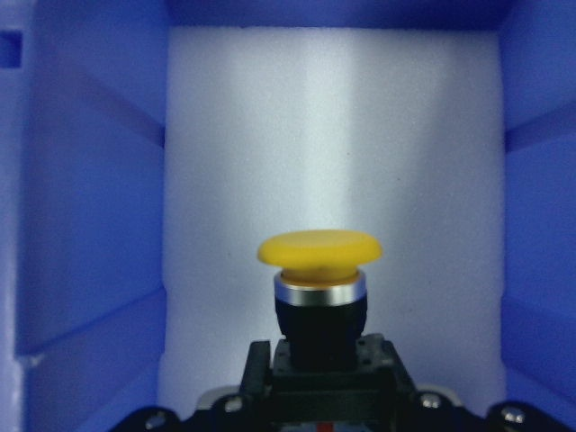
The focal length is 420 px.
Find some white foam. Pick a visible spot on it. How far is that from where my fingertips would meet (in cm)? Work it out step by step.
Where the fingertips would meet: pixel (320, 366), depth ~ 16.0 cm
White foam: pixel (333, 136), depth ~ 21.6 cm
Ahead = object depth - fingertip depth = 21.6 - 16.0 = 5.6 cm
Right of the fingertips ~ 1.1 cm
Down from the fingertips ~ -9.9 cm
Straight-line distance = sqrt(ahead**2 + right**2 + down**2) = sqrt(5.6**2 + 1.1**2 + (-9.9)**2) = 11.4 cm
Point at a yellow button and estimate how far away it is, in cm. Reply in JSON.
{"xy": [319, 250], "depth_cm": 13.3}
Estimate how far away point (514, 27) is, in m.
0.202
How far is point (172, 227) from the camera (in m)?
0.215
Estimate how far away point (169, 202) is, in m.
0.215
